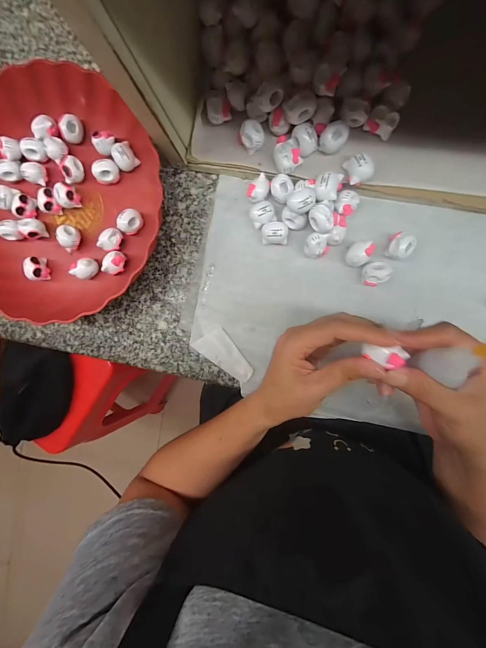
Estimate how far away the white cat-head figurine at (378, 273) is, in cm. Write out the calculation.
Edge pixels: (361, 273), (392, 273)
Real size ≈ 3.0 cm
Size in the image = 392 − 361 = 31 px
Focal length ≈ 270 px
Depth = focal length × real size ÷ size in the image = 270 × 3.0 ÷ 31 = 26.1 cm
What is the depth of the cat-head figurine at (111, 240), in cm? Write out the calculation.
Edge pixels: (97, 240), (122, 240)
Real size ≈ 2.7 cm
Size in the image = 122 − 97 = 25 px
Depth = focal length × real size ÷ size in the image = 270 × 2.7 ÷ 25 = 29.2 cm
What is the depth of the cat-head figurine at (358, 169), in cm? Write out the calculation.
Edge pixels: (344, 173), (374, 162)
Real size ≈ 2.7 cm
Size in the image = √((374 − 344)² + (173 − 162)²) = 32 px
Depth = focal length × real size ÷ size in the image = 270 × 2.7 ÷ 32 = 22.8 cm
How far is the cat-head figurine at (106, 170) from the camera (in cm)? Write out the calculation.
Edge pixels: (91, 171), (119, 171)
Real size ≈ 3.0 cm
Size in the image = 119 − 91 = 28 px
Depth = focal length × real size ÷ size in the image = 270 × 3.0 ÷ 28 = 28.9 cm
